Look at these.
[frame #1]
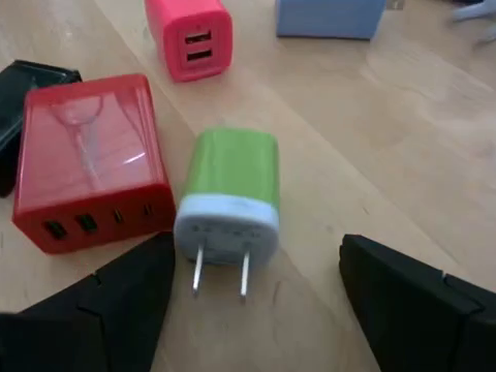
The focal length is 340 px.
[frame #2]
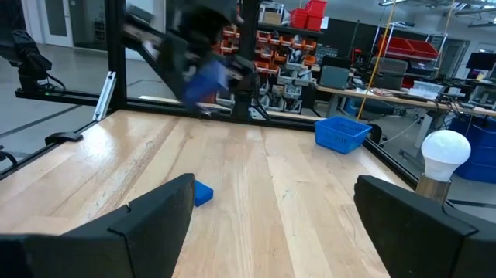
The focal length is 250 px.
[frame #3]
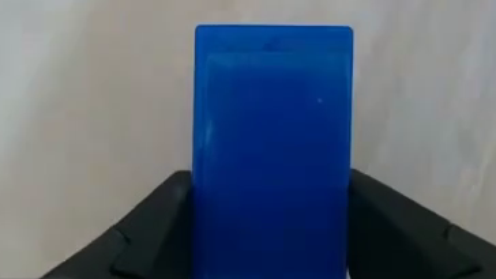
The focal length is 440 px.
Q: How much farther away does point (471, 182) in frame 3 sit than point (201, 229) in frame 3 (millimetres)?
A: 44 millimetres
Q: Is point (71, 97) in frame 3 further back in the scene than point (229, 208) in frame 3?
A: yes
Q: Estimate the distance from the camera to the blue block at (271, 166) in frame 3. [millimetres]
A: 94 millimetres
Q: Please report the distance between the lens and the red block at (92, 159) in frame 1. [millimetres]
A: 95 millimetres
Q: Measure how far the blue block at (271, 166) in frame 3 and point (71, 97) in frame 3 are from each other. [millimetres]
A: 73 millimetres
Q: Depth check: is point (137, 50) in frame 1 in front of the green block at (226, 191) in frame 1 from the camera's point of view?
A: no
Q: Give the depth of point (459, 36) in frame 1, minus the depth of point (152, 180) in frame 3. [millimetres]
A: 63 millimetres
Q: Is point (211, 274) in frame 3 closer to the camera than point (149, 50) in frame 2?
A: yes
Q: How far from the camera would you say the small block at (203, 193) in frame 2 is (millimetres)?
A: 382 millimetres
